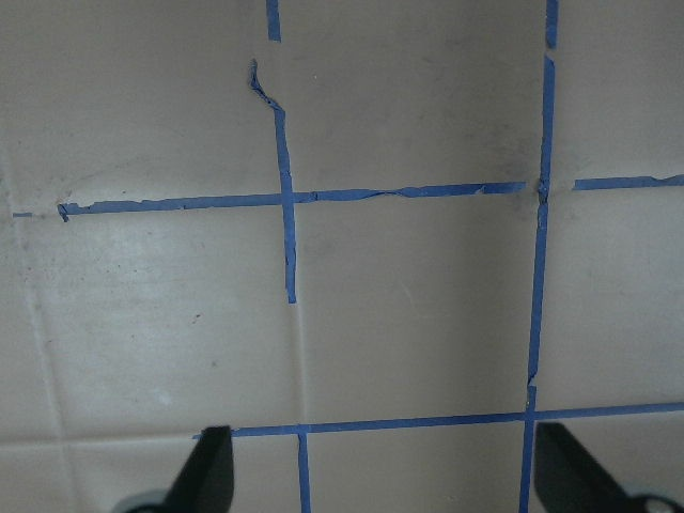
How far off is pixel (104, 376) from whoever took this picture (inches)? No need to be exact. 19 inches
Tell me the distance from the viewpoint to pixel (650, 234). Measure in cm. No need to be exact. 47 centimetres
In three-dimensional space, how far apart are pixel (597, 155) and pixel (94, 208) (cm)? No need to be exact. 46 centimetres
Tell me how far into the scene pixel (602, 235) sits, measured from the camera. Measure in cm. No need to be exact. 47 centimetres
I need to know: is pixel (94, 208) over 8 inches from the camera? Yes
